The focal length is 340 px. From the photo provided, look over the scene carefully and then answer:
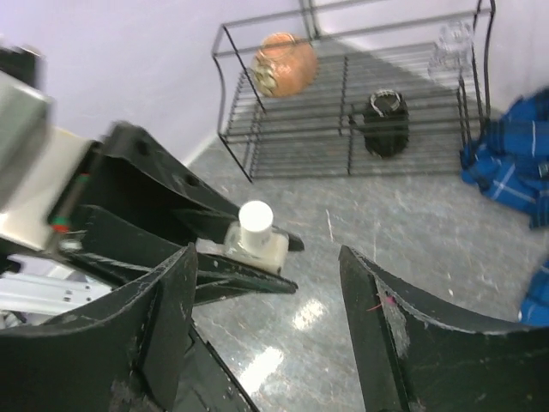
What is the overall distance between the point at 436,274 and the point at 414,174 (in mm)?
194

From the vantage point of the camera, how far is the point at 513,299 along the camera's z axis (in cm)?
50.5

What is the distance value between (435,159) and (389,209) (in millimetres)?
134

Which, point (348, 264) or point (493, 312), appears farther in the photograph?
point (493, 312)

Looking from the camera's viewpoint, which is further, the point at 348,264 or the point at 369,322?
the point at 348,264

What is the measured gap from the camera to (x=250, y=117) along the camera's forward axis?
0.84m

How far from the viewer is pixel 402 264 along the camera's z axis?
575mm

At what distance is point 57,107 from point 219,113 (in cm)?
37.7

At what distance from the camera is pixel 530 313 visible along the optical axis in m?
0.45

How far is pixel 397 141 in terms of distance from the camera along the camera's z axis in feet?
2.05

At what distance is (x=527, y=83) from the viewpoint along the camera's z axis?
0.60 m

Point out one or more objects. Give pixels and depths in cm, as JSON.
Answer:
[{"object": "dark jar", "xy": [386, 123], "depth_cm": 57.8}]

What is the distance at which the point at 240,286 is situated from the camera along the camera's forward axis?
7.95 inches

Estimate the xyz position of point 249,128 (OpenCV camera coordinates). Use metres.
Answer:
(-0.058, -0.192, 0.822)

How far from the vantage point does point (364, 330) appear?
0.11 metres

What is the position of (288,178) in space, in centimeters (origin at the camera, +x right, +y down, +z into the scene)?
(3.4, -6.1, 72.2)

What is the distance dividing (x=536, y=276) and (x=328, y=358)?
0.33m

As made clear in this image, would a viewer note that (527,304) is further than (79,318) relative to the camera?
Yes
